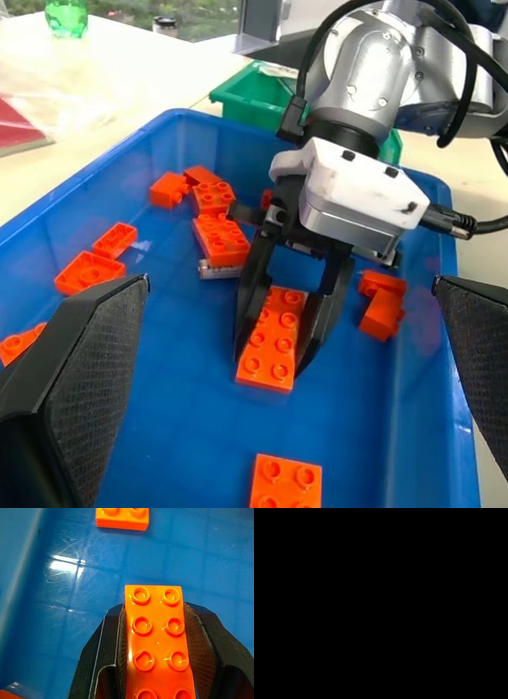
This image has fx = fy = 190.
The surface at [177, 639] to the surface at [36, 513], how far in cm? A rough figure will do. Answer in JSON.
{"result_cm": 11}
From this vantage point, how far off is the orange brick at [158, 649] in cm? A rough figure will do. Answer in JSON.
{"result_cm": 9}
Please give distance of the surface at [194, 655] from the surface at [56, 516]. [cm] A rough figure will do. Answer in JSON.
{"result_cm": 11}
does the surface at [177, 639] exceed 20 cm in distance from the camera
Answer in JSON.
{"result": false}
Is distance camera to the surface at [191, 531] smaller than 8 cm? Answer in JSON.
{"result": false}
